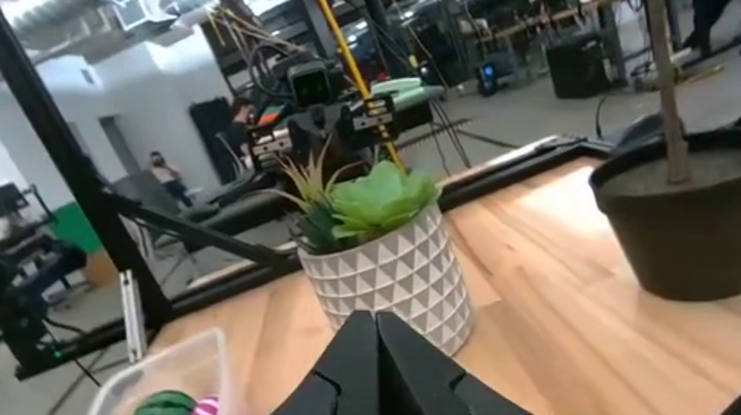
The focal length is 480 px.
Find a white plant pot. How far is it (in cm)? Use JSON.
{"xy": [399, 275], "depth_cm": 38.7}
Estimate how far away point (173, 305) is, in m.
0.84
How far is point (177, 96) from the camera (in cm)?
473.7
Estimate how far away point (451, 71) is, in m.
5.26
